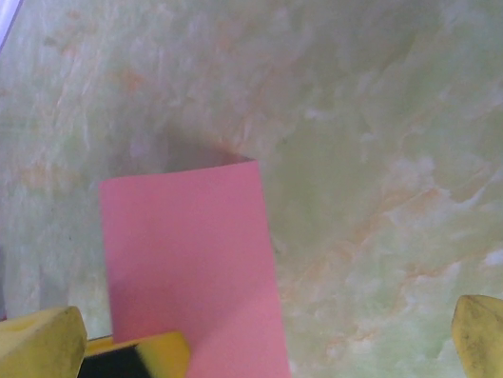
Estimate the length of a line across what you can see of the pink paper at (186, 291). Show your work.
Physical span: about 9.5 cm
Endpoints: (110, 301), (275, 280)
Apparent span = sqrt((275 - 110)^2 + (301 - 280)^2) = 166 px
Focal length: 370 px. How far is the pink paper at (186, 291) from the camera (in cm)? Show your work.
Depth = focal length * physical span / apparent span = 370 * 9.5 / 166 = 21.2 cm
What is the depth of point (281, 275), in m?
0.221
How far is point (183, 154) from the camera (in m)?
0.278
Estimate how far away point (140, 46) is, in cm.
31.4
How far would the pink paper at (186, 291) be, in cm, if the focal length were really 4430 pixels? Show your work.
Depth = focal length * physical span / apparent span = 4430 * 9.5 / 166 = 253.5 cm
